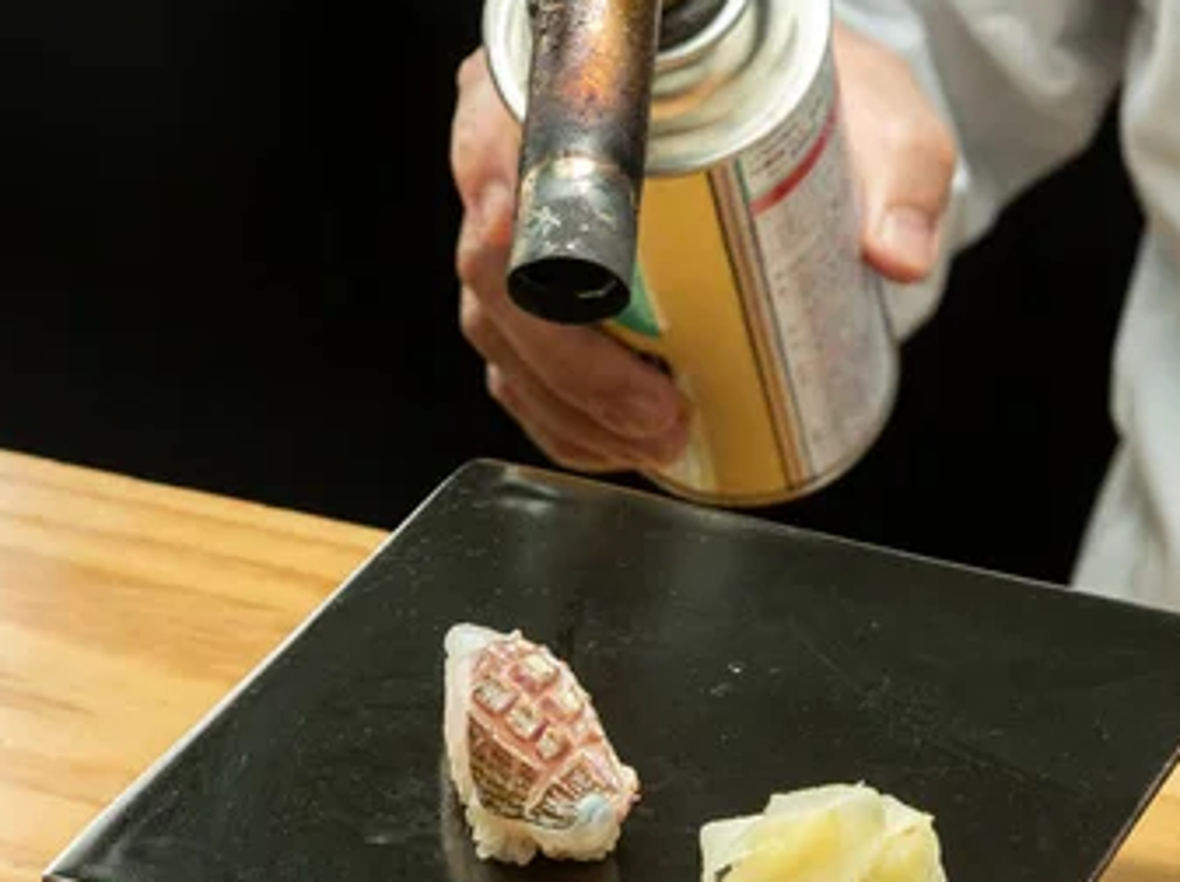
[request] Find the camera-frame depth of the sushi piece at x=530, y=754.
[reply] It's 84 centimetres away.
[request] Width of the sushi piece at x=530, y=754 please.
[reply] Close to 3 centimetres.
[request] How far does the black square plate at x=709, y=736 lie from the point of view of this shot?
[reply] Depth: 90 centimetres.
